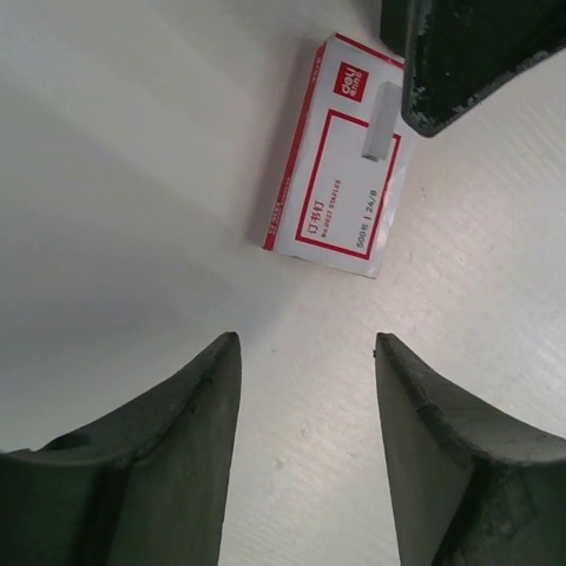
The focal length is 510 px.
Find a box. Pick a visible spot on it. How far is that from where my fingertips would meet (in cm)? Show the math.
Where the fingertips would meet: at (307, 346), depth ≈ 14.9 cm
Box: at (353, 140), depth ≈ 16.6 cm
Ahead = object depth - fingertip depth = 16.6 - 14.9 = 1.7 cm
Right of the fingertips ≈ 1.5 cm
Down from the fingertips ≈ -6.5 cm
Total distance = √(ahead² + right² + down²) = √(1.7² + 1.5² + (-6.5)²) = 6.9 cm
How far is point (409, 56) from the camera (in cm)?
12.7
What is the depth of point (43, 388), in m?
0.15
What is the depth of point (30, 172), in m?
0.14
